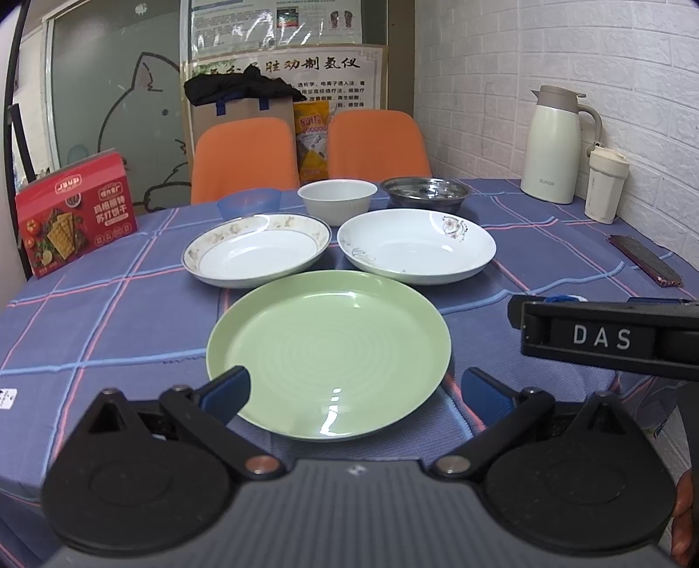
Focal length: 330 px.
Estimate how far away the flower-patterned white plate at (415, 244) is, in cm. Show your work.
Physical size ≈ 17.2 cm
Edges: (337, 234), (492, 259)
Size in pixels = √((492 − 337)² + (259 − 234)²) = 157 px
Distance = focal length × physical size ÷ size in pixels = 330 × 17.2 ÷ 157 = 36.2 cm
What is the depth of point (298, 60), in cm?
116.3
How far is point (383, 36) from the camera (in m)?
1.164
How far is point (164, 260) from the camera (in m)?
0.380
